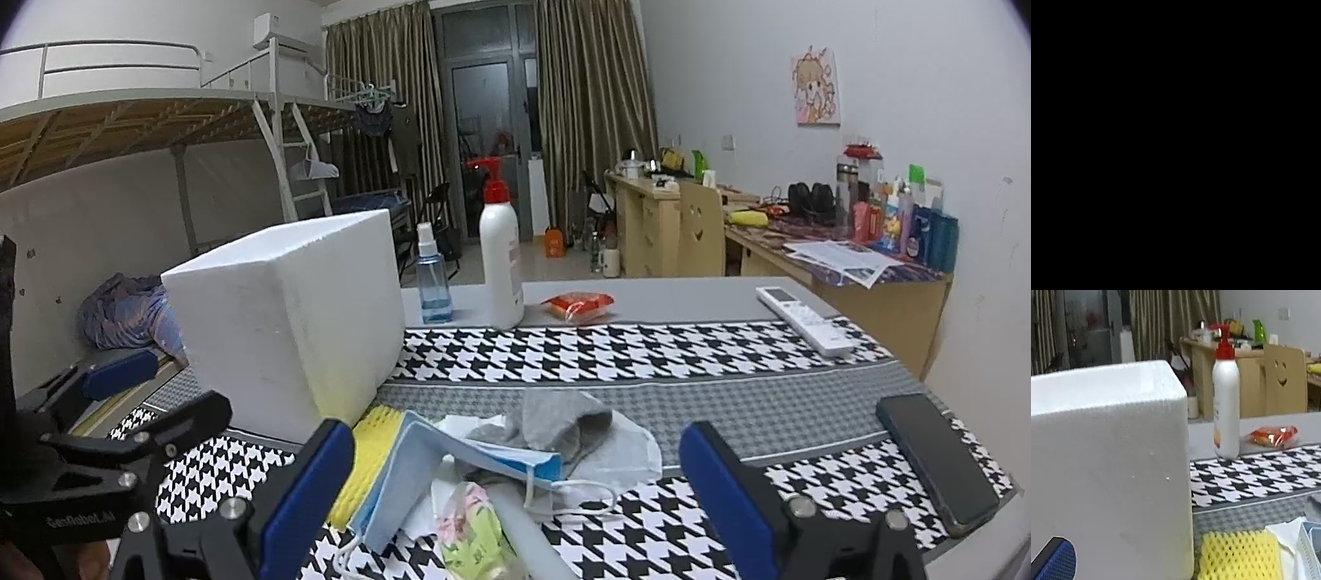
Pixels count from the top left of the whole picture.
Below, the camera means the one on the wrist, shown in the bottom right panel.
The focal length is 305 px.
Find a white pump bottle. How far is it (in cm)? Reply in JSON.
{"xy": [1226, 408], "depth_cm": 43.1}
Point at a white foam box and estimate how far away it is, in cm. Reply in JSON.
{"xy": [1080, 472], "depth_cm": 18.1}
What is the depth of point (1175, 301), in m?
3.513
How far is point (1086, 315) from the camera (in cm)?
345.9
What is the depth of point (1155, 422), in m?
0.178
